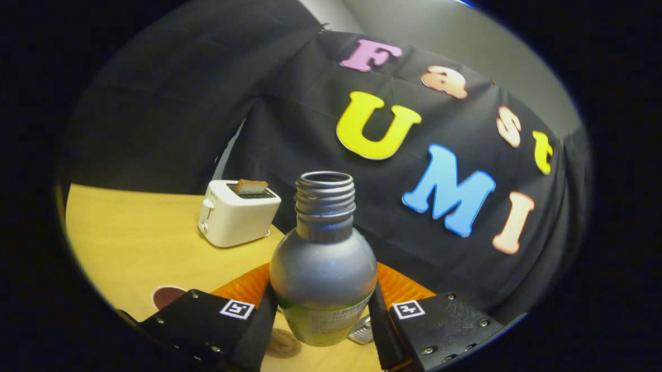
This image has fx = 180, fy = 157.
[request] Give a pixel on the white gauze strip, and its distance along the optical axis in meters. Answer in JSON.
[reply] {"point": null, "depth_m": null}
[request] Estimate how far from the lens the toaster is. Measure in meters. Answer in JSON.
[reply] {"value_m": 0.393}
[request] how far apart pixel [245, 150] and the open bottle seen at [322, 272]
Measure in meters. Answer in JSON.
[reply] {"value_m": 0.976}
